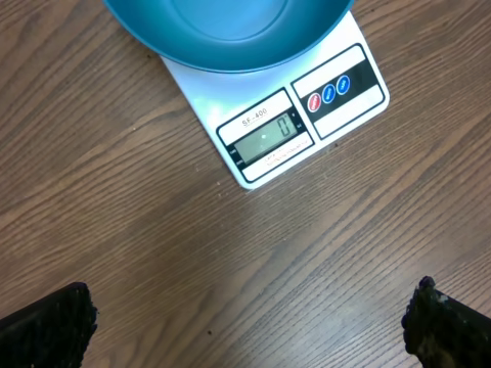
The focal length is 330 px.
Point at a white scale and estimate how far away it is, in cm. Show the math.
Position in the image: (277, 111)
Edge pixels: (204, 127), (360, 32)
Size in pixels = √((360 - 204)² + (127 - 32)²) = 183 px
True size ≈ 15.2 cm
Depth = focal length · true size / size in pixels = 330 · 15.2 / 183 = 27.4 cm
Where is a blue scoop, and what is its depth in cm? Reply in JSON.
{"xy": [225, 36], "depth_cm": 25.7}
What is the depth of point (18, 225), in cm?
29.0
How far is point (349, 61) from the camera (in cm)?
27.7
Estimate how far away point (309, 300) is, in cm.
31.9
